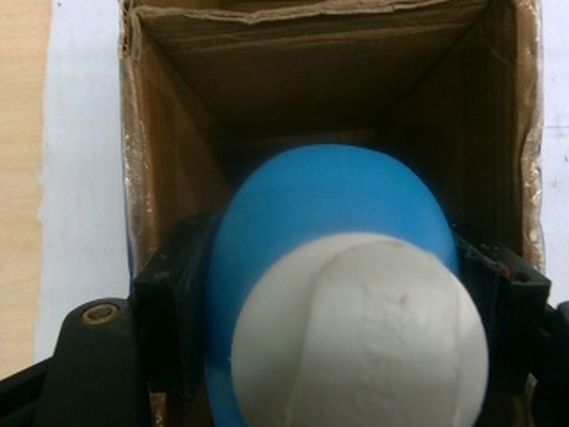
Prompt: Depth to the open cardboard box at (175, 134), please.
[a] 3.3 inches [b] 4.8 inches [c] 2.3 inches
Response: [b] 4.8 inches

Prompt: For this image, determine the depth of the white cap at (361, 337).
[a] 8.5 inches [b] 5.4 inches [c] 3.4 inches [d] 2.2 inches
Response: [d] 2.2 inches

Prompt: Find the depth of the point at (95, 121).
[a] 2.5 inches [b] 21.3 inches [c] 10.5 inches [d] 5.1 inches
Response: [c] 10.5 inches

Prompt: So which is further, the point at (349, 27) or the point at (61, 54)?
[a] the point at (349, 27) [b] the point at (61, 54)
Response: [b] the point at (61, 54)

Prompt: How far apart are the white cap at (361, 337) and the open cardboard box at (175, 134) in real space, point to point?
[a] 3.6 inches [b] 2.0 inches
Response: [a] 3.6 inches

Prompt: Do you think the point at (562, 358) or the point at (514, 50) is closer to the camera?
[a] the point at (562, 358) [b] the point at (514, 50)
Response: [a] the point at (562, 358)

